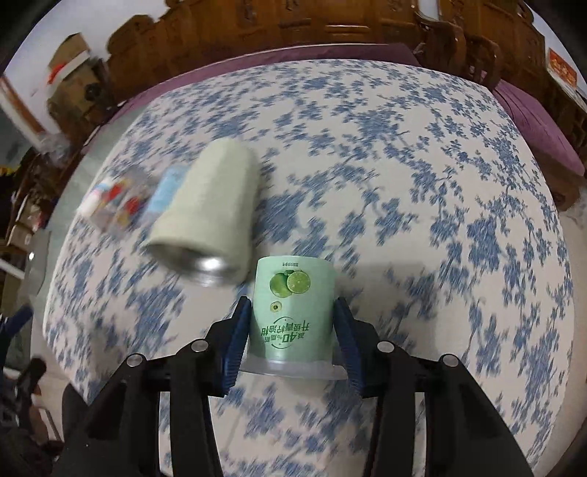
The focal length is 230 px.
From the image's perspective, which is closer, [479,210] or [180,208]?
[180,208]

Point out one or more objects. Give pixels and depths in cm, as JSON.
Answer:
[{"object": "green lime-print cup", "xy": [294, 312], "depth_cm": 10.5}, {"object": "counter", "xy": [422, 206], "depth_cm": 20.6}]

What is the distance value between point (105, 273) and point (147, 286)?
11.7cm

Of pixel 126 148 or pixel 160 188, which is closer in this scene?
pixel 160 188

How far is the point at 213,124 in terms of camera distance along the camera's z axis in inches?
13.58

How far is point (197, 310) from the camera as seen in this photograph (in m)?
0.21

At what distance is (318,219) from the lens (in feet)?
0.73

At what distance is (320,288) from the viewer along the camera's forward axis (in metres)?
0.11

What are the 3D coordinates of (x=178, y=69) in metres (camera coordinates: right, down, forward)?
(-0.714, -1.118, 0.947)

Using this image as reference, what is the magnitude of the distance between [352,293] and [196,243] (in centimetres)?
13.1

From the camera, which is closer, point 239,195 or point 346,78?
point 239,195

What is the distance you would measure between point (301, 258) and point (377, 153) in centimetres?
20.0

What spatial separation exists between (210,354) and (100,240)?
38.4 cm

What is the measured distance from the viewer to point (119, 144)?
44.9 centimetres

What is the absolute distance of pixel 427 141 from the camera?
0.24 metres

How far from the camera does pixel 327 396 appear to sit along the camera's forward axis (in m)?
0.16

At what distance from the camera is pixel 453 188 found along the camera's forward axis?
205 millimetres

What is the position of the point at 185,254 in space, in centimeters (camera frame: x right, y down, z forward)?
(-10.6, 0.7, 20.6)
